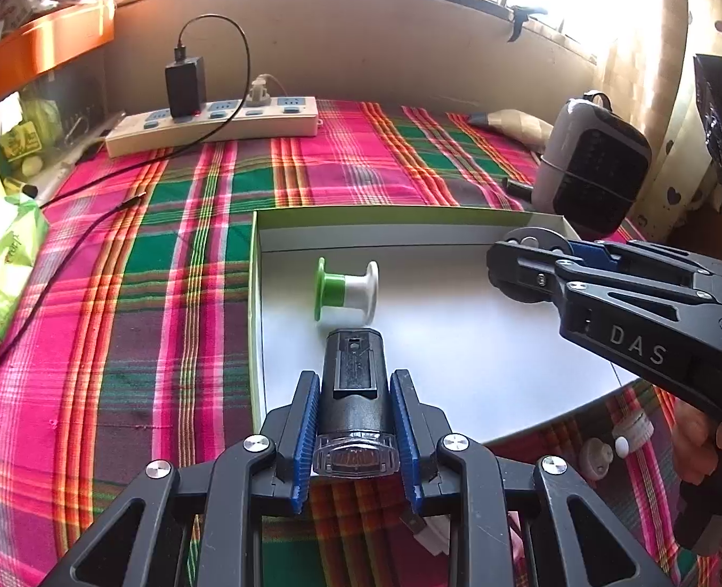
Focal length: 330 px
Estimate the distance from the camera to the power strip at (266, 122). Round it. Looks like 30 centimetres.
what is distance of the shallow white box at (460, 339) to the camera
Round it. Approximately 19 centimetres.
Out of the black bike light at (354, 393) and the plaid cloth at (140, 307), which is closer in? Closer: the black bike light
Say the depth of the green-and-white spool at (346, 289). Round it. 17 centimetres from the camera.
